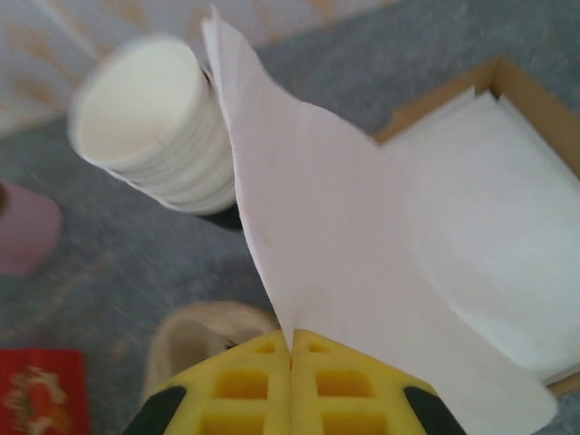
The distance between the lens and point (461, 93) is two hundred ninety-seven millimetres.
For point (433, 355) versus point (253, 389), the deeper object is point (433, 355).
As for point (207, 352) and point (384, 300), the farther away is point (207, 352).
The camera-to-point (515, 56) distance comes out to three hundred thirty-three millimetres.
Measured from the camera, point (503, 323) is two hundred thirty-six millimetres away.
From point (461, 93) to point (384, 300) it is one hundred ninety millimetres.
